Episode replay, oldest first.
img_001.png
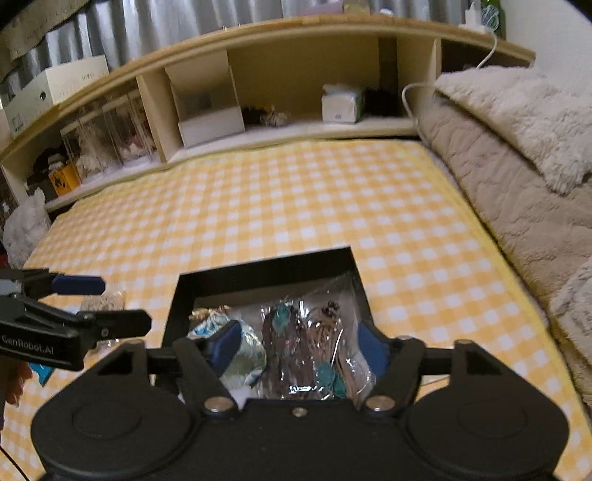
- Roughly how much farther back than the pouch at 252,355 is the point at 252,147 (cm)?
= 37.3
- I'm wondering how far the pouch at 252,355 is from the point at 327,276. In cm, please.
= 12.3
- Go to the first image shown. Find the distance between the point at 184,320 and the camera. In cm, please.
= 28.2
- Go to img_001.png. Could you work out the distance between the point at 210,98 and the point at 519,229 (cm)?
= 89.5
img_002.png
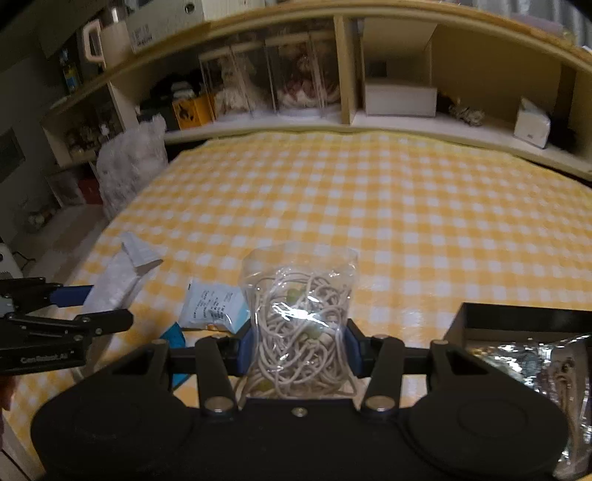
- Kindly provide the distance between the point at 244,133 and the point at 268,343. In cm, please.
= 62.4
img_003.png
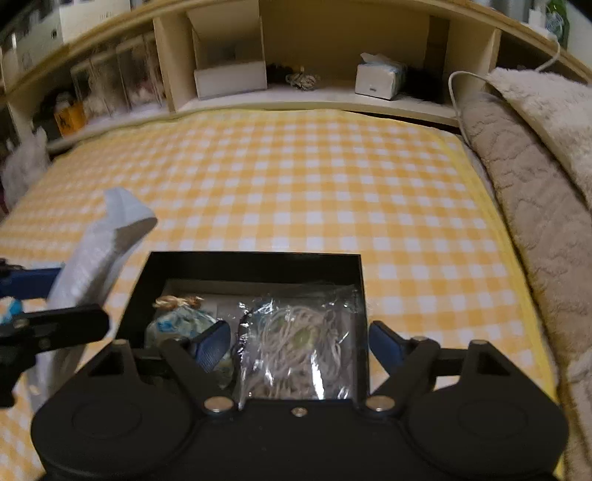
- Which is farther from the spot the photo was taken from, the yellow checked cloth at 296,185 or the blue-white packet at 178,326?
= yellow checked cloth
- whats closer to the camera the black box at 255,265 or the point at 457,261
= black box at 255,265
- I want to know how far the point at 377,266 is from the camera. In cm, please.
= 29.5
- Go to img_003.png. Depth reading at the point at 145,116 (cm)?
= 54.0
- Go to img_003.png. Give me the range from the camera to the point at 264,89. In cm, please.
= 57.4
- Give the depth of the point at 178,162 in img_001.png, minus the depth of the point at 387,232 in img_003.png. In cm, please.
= 29.7
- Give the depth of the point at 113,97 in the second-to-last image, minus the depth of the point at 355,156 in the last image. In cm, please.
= 18.3
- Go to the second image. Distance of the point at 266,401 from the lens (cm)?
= 5.8
